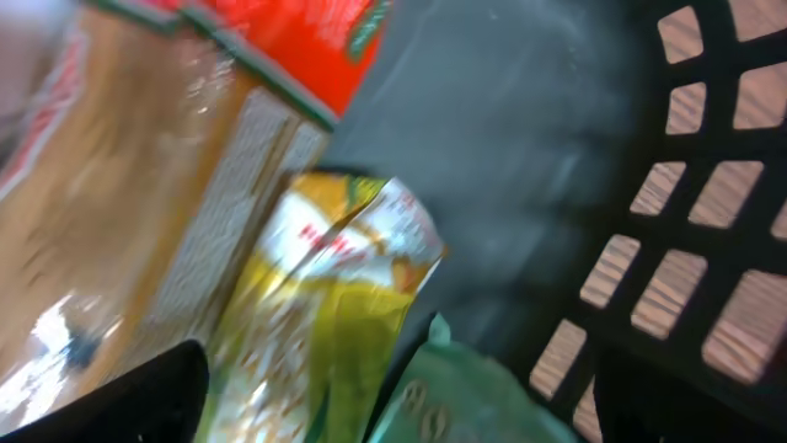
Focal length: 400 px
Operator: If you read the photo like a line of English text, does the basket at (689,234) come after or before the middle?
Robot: after
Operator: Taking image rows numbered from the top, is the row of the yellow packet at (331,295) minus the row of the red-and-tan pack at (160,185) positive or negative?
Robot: positive
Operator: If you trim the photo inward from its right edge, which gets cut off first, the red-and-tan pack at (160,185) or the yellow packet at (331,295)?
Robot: the yellow packet
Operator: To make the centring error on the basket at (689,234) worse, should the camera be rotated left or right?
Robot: left
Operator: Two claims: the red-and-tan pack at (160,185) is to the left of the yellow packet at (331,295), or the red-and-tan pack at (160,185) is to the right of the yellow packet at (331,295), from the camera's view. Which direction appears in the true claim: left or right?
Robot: left
